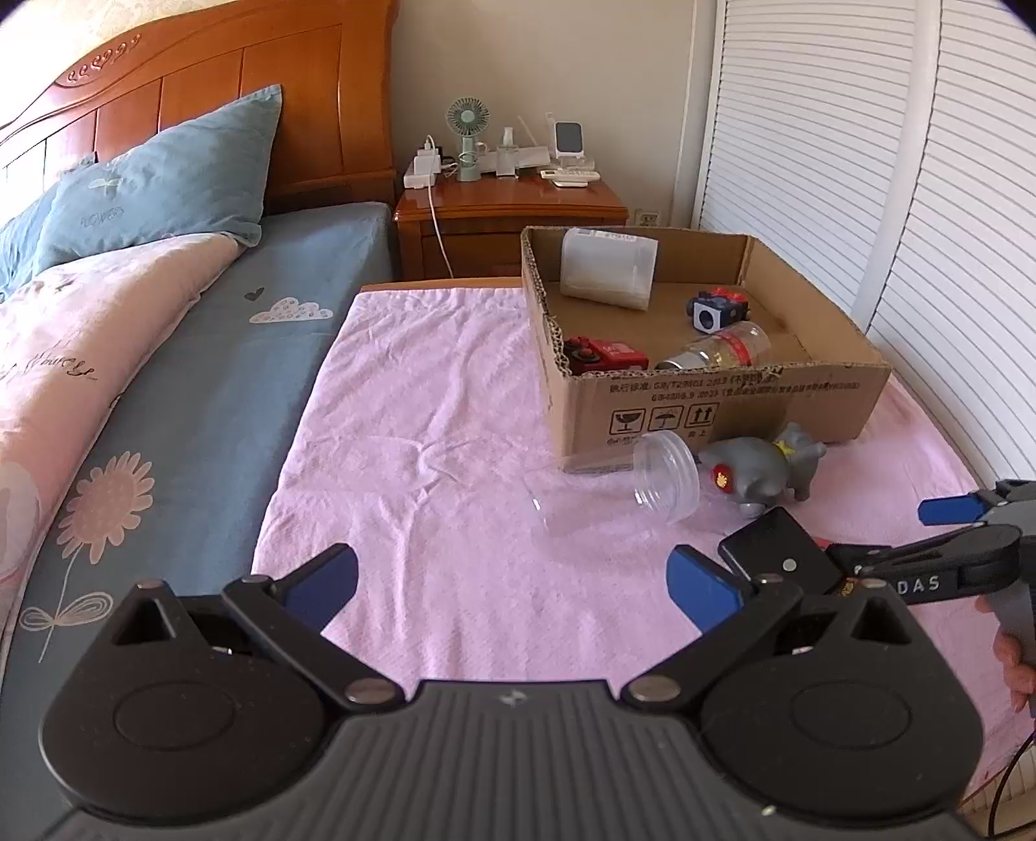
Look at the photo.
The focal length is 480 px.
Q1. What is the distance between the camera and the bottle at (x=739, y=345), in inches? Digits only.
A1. 11.9

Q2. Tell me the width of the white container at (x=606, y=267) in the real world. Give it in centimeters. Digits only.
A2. 8.1

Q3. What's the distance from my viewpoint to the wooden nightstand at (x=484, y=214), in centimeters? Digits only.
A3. 88.0

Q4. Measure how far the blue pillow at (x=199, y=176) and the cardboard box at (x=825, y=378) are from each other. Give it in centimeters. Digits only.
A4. 104.8

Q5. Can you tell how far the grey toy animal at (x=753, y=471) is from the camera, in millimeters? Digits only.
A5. 249

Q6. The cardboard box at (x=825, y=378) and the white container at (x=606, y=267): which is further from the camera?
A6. white container

